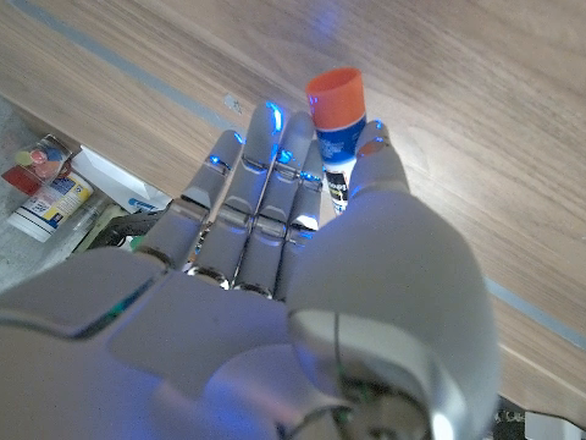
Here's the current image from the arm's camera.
How far is the wooden table at <552, 146> from me, looking through this camera?
1) 2.4 centimetres 2) 15.7 centimetres 3) 4.5 centimetres 4) 8.4 centimetres
2) 15.7 centimetres
So how far away from us is the surface at <551, 416> in this picture?
1) 29.3 centimetres 2) 47.4 centimetres
2) 47.4 centimetres
Where along the depth axis is the surface at <99, 64>, counting from the camera?
1) 30.3 centimetres 2) 60.0 centimetres
1) 30.3 centimetres
